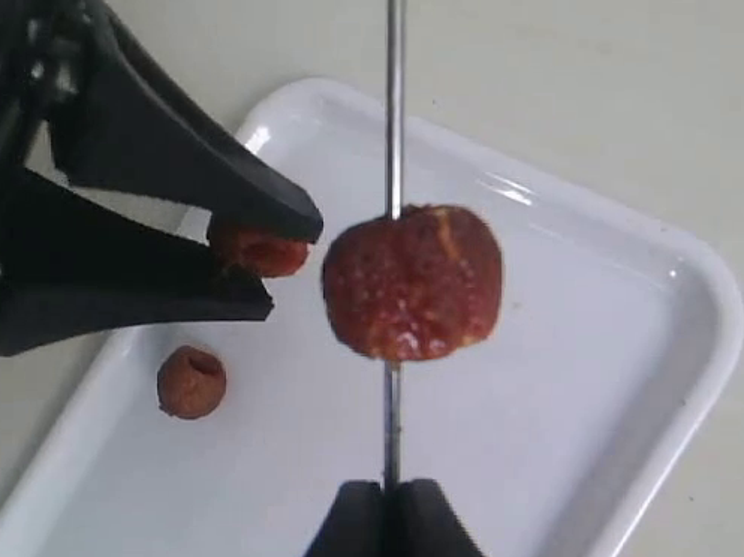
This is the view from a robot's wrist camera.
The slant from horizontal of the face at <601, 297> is 1 deg.
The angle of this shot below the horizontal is 59 deg.
